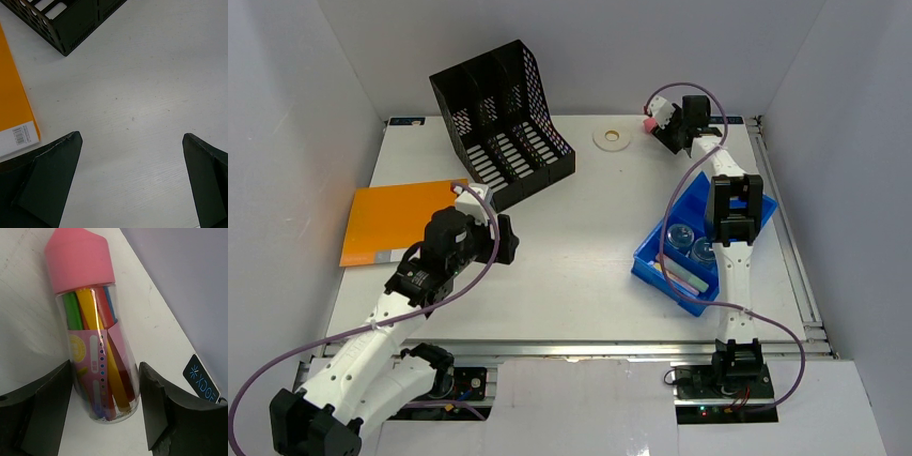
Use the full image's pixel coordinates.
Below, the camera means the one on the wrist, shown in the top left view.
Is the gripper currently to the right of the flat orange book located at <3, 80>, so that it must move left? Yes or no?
Yes.
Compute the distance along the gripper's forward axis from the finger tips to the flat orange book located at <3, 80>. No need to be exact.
6 inches more.
